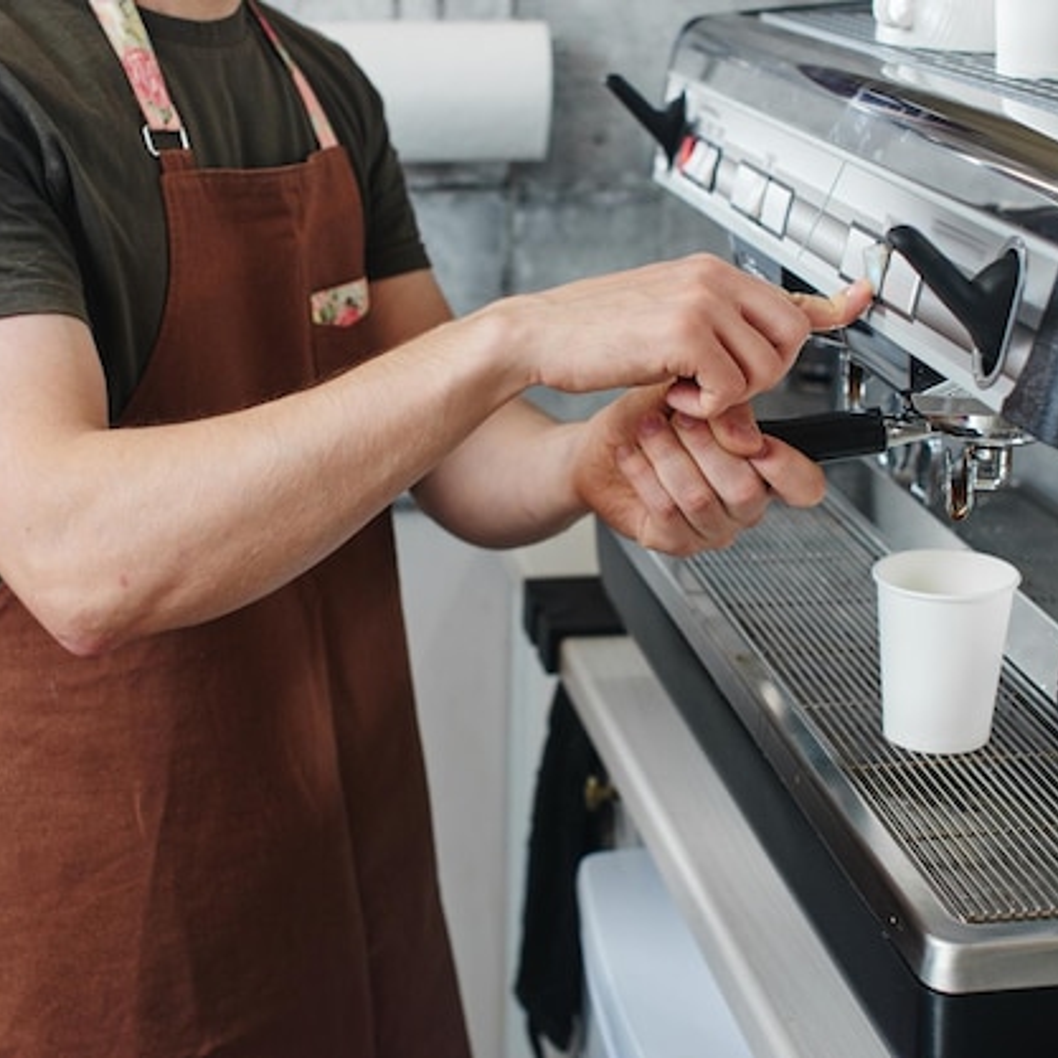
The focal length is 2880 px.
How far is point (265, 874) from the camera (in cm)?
155.5
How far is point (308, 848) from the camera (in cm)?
158.1
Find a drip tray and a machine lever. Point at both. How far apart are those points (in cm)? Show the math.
Drip tray: pixel (960, 805), depth ≈ 140.9 cm
Machine lever: pixel (970, 293), depth ≈ 124.6 cm
Offset across the image ≈ 23.8 cm
Depth offset = 140.9 − 124.6 = 16.3 cm
Total distance = √(offset across the image² + depth offset²) = √(23.8² + 16.3²) = 28.8 cm
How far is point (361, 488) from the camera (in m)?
1.320
